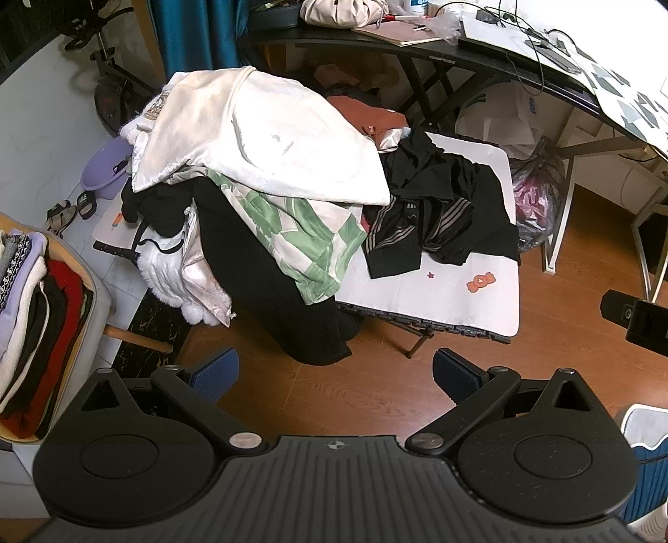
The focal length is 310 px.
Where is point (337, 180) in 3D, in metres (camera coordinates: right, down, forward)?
(0.003, -0.161, 0.493)

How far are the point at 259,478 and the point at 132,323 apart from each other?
1249mm

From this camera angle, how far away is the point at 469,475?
0.154 ft

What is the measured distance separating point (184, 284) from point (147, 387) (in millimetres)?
504

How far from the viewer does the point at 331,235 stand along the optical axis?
492 mm

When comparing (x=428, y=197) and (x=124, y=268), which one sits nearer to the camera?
(x=428, y=197)

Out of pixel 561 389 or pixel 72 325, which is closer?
pixel 561 389

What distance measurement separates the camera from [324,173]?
48.7 centimetres

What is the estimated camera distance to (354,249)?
538 mm

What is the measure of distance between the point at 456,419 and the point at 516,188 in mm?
1124

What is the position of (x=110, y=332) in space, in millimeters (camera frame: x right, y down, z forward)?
(-636, 151, 708)

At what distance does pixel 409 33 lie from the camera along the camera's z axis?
0.583 meters

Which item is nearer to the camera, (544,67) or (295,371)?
(544,67)

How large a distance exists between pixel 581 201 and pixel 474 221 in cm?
125.5

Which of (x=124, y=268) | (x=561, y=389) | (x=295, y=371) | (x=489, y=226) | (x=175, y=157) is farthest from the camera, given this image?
(x=124, y=268)

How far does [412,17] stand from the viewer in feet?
2.005

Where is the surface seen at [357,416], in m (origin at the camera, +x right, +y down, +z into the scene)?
(0.067, 0.412, 0.874)

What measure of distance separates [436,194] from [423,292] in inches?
7.28

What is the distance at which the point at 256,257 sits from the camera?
470 millimetres

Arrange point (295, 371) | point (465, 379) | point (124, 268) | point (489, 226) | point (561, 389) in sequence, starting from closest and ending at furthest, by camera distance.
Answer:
point (561, 389), point (465, 379), point (489, 226), point (295, 371), point (124, 268)

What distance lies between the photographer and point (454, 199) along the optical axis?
0.537 m

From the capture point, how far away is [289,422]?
0.866 metres

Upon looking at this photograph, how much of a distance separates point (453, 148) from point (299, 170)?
1.388 feet
